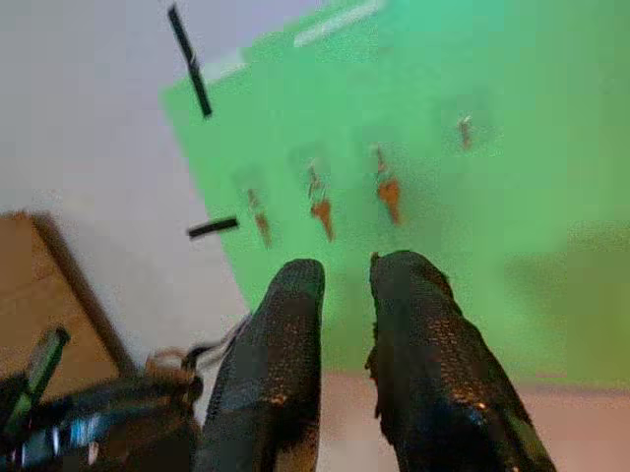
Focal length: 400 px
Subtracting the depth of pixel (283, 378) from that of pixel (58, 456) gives four inches.
